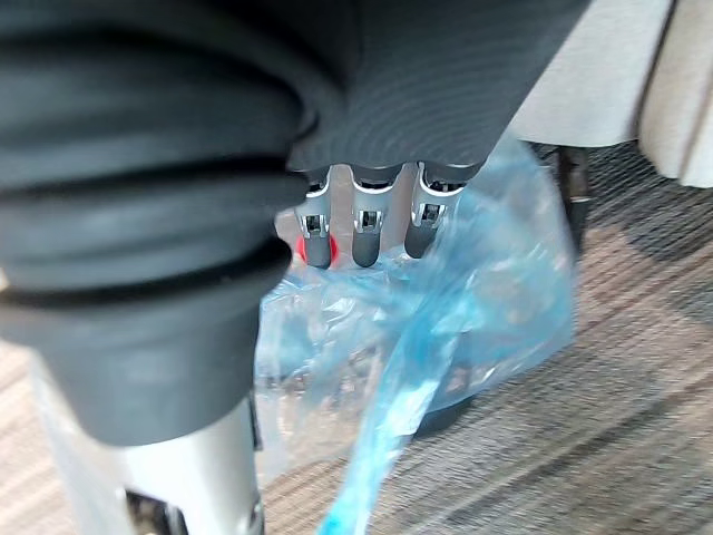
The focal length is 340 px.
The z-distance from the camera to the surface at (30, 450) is 55.6 cm.
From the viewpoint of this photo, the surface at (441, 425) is 33.1 cm away.
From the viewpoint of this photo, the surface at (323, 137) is 6.4 cm away.
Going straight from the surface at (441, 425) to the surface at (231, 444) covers 30.8 cm.
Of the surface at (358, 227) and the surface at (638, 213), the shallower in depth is the surface at (358, 227).
